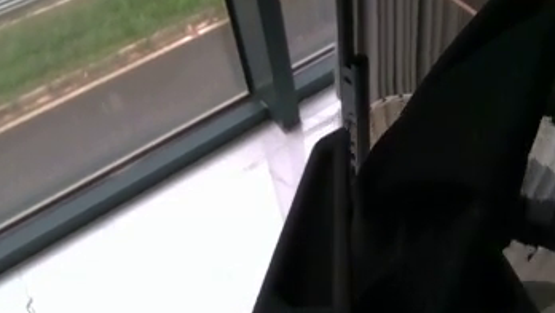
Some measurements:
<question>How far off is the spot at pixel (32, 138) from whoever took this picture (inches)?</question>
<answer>Looks like 54.2 in.</answer>
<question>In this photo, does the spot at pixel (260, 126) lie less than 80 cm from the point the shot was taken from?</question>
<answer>no</answer>
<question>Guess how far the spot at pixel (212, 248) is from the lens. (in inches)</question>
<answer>Estimated at 55.7 in.</answer>
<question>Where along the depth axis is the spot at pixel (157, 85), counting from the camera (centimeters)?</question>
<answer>Looks like 150.2 cm.</answer>
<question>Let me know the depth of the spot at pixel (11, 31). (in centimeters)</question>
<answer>Roughly 119.8 cm.</answer>
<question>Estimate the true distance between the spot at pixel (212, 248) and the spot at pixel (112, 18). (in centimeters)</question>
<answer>Just about 63.5 cm.</answer>
